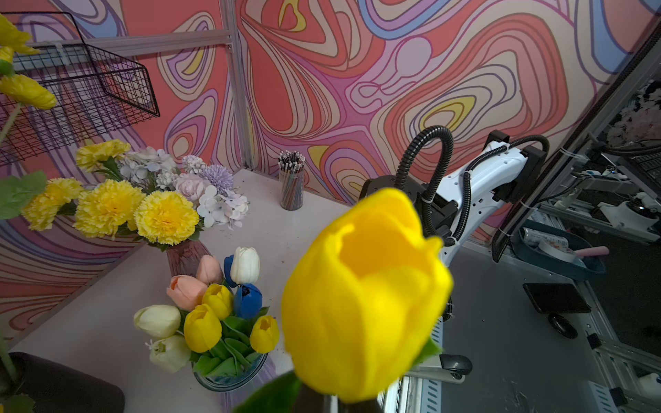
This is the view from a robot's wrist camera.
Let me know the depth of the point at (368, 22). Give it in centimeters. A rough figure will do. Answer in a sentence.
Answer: The depth is 60 cm.
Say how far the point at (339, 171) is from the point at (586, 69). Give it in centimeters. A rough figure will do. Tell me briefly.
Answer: 68 cm or so.
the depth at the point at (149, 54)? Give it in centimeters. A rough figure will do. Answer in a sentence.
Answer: The camera is 58 cm from the point at (149, 54).
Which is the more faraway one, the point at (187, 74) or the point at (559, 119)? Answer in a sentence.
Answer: The more distant is the point at (187, 74).
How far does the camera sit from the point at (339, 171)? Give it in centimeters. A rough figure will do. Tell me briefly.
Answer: 89 cm from the camera.
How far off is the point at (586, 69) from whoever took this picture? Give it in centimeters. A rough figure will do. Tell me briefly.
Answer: 51 cm, roughly.
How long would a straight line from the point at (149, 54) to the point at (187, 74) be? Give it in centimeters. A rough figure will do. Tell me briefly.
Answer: Best guess: 11 cm.
